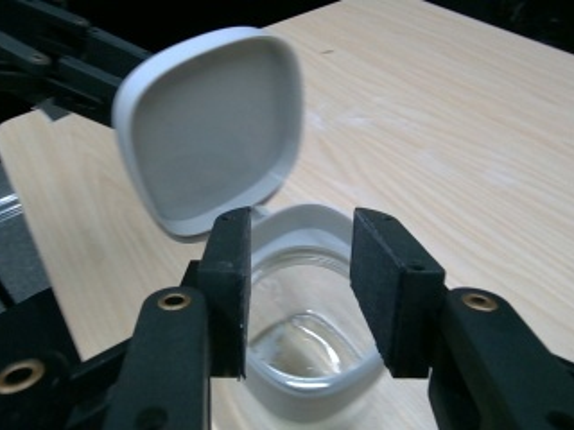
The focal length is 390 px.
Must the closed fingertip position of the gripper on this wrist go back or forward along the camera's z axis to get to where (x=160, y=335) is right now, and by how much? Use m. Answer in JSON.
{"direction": "back", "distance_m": 0.054}

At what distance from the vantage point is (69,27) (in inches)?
7.55

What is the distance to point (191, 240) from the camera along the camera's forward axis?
0.171 meters

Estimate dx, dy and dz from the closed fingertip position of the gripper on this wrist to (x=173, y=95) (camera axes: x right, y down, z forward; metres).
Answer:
(-0.041, -0.046, 0.014)

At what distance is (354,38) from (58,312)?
18.10 inches

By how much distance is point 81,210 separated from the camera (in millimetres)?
316

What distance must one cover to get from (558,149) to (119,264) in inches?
15.39

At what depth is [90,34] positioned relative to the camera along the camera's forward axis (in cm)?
19.2

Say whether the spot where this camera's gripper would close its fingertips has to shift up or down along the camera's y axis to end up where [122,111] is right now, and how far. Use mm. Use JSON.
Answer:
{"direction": "up", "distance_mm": 38}

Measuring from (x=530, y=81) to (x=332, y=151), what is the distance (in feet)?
0.833

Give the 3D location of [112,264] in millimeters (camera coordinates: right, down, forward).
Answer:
(-130, 36, 282)

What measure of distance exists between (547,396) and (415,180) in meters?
0.302

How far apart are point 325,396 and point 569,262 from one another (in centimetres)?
24.0

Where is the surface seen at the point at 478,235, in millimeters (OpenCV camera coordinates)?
(143, 15, 300)

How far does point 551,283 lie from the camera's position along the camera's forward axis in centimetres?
27.2

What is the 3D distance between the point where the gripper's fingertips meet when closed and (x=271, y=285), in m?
0.164

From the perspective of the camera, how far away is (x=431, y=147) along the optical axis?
367 millimetres

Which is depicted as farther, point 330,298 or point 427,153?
point 427,153

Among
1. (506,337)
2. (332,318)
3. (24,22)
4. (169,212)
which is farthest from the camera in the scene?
(332,318)

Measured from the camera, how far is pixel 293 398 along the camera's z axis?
13.3cm

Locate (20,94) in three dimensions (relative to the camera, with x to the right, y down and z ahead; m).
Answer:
(-0.114, -0.052, 0.160)

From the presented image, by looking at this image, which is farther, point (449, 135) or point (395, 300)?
point (449, 135)

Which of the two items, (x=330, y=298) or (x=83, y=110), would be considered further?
(x=330, y=298)

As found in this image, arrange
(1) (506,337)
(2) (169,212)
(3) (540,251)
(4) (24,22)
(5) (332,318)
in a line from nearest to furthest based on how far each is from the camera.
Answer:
(1) (506,337) → (2) (169,212) → (4) (24,22) → (5) (332,318) → (3) (540,251)

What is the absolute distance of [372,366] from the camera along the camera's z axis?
0.139 m

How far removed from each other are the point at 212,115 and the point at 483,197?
0.860 feet

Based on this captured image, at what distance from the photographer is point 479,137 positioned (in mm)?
377
